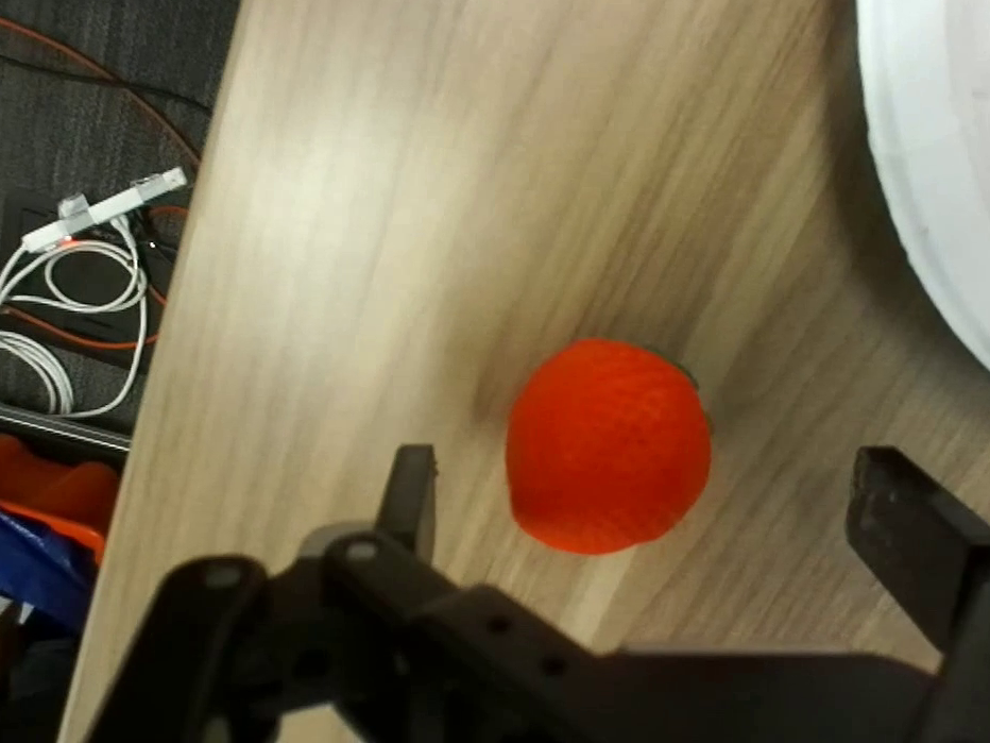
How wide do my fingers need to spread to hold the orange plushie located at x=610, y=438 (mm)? 41 mm
